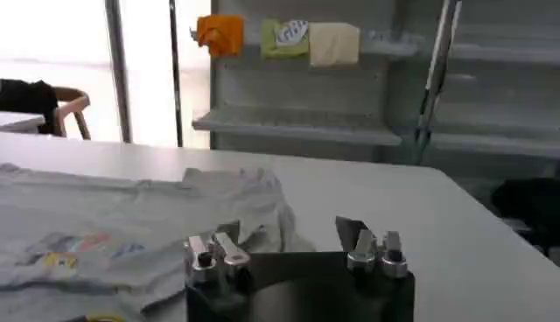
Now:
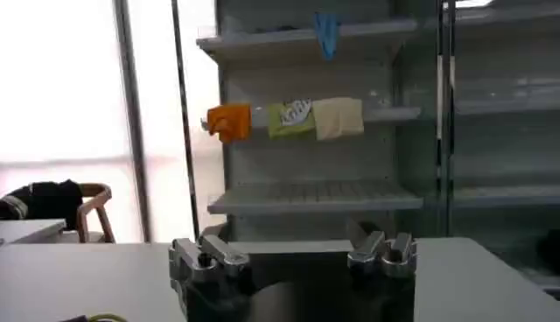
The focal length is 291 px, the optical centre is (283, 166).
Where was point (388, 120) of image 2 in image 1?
[384, 54]
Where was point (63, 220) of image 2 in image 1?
[42, 116]
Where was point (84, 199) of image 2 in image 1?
[59, 103]
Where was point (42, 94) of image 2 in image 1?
out of view
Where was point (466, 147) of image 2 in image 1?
[453, 94]
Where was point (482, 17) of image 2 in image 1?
out of view
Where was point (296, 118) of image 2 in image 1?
[290, 39]
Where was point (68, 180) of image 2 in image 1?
[41, 81]
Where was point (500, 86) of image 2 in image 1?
[501, 34]
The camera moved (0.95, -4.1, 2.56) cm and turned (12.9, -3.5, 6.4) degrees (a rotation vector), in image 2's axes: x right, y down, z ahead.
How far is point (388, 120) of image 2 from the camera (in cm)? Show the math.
In image 1: (384, 54)
Lens distortion: small
Corrected for the turn = (384, 54) rotated by (-12.9, 3.5, -6.4) degrees = (388, 112)
Disparity in y = 112 − 120 = -8 px, too small to triangulate
Depth ≈ 116.4 cm
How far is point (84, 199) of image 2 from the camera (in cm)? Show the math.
In image 1: (59, 103)
Lens distortion: small
Corrected for the turn = (59, 103) rotated by (-12.9, 3.5, -6.4) degrees = (87, 193)
Disparity in y = 193 − 199 = -6 px, too small to triangulate
Depth ≈ 187.8 cm
